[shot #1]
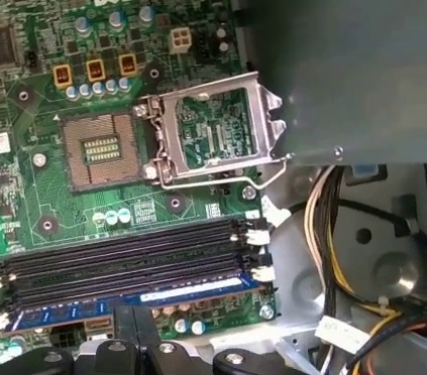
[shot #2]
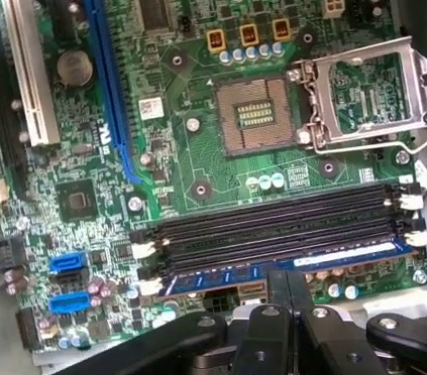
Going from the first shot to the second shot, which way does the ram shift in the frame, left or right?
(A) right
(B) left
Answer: (A)
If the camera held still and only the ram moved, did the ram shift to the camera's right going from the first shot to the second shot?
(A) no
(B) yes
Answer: (B)
